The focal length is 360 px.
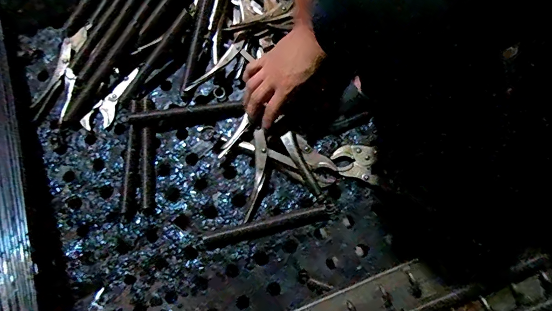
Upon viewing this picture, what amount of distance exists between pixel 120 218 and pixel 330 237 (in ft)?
1.13

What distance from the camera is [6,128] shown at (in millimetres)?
602

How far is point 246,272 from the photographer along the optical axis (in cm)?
57.1

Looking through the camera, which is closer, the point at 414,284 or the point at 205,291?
the point at 414,284

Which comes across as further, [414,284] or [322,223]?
[322,223]

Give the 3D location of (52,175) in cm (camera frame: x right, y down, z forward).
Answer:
(-37.8, 3.3, 61.1)

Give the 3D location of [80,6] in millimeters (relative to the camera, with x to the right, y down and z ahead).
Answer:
(-363, -276, 666)

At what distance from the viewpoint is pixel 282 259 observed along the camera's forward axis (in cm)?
57.4

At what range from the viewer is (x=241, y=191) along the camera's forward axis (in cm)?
60.5

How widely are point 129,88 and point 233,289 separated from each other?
0.39m

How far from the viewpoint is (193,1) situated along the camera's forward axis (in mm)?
624

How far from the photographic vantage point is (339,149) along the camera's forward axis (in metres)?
0.61

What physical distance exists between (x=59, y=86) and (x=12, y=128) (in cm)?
10.3

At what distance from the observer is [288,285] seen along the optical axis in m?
0.56

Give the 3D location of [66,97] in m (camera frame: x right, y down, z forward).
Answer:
(-0.370, -0.102, 0.636)

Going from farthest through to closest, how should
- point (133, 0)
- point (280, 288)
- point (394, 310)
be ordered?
1. point (133, 0)
2. point (280, 288)
3. point (394, 310)

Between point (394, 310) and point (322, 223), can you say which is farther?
point (322, 223)

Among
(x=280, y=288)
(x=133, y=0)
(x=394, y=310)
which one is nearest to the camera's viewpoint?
(x=394, y=310)

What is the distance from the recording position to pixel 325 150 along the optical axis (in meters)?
0.62

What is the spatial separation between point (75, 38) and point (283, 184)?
464 mm

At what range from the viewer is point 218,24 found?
645 millimetres

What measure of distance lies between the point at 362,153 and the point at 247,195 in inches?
8.01

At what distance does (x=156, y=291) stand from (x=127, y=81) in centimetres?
35.9
